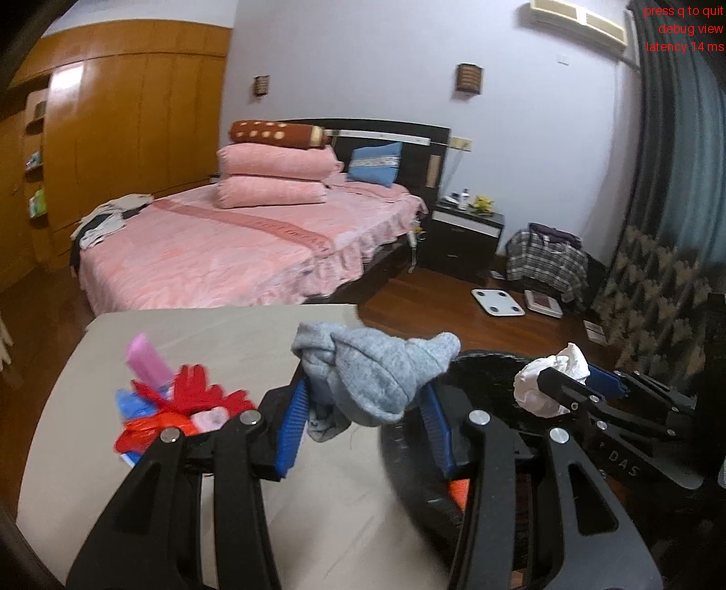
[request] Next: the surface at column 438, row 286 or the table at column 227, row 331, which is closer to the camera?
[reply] table at column 227, row 331
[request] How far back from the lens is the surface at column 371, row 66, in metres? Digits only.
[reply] 1.76
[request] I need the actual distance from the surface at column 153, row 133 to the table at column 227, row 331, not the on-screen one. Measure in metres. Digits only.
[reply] 3.13
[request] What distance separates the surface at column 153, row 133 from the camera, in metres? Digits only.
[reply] 1.95
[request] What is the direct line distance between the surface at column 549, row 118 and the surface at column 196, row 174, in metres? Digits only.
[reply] 3.68
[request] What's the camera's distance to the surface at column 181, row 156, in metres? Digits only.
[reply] 2.43
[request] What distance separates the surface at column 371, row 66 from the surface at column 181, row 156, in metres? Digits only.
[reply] 2.32
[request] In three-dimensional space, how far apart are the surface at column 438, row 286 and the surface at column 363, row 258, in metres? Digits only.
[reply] 0.67
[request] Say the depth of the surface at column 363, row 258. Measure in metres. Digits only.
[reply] 1.29
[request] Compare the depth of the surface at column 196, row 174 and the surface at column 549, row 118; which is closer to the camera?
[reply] surface at column 549, row 118
